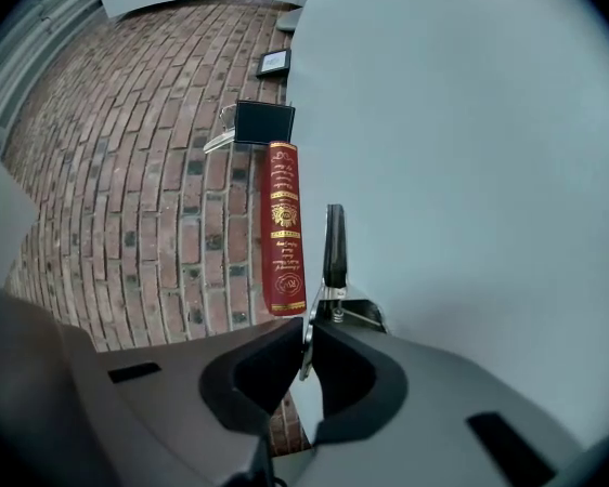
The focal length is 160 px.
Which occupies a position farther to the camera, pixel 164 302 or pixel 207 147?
pixel 164 302

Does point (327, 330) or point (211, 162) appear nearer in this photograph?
point (327, 330)

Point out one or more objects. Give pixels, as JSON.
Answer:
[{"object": "dark bar", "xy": [335, 244]}]

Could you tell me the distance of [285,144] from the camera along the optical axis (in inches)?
9.69

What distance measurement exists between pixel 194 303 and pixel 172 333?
0.370 feet

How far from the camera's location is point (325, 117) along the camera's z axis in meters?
0.16

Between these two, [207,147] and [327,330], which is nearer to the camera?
[327,330]

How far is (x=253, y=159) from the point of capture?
0.40 meters

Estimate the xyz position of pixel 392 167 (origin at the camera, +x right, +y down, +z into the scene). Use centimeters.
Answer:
(5.3, -4.6, 8.6)

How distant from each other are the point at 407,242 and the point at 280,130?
0.33 m

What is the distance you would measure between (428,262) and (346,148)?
11.0 centimetres

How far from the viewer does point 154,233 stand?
12.64 inches

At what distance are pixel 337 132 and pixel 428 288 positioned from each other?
0.15m

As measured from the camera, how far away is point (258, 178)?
1.315ft

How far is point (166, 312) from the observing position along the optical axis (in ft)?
1.07

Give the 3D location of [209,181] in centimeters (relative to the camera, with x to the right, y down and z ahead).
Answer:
(-23.7, -15.6, 36.3)

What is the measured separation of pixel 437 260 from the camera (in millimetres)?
65

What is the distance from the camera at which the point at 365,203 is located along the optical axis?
109mm
